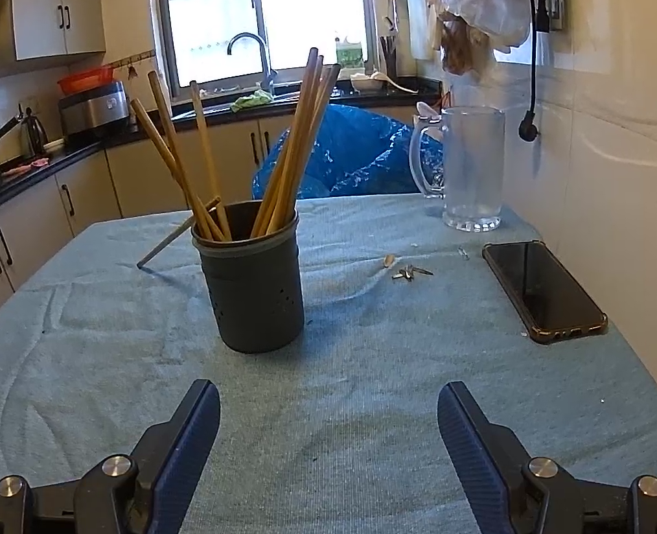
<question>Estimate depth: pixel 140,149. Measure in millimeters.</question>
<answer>1504</answer>
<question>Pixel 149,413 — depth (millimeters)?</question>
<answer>254</answer>
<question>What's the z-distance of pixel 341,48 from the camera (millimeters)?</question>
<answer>1800</answer>
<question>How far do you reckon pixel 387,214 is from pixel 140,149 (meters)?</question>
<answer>1.372</answer>
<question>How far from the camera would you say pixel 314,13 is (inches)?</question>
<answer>69.7</answer>
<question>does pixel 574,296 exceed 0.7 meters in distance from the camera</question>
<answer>No.</answer>
